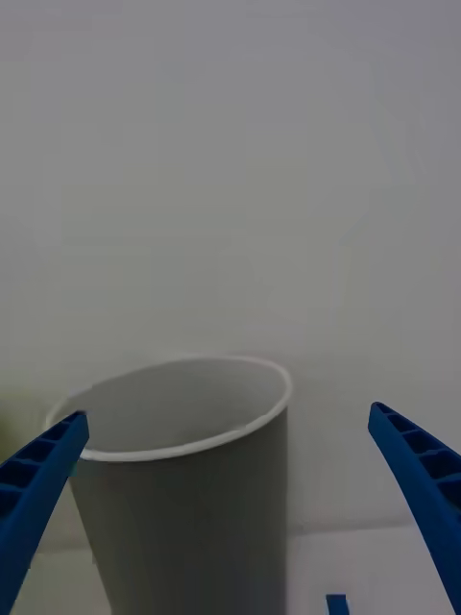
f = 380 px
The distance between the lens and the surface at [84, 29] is 379 mm.
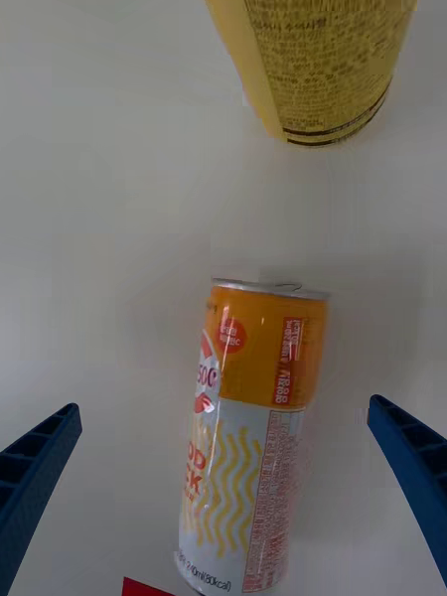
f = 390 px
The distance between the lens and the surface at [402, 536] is 186 mm.
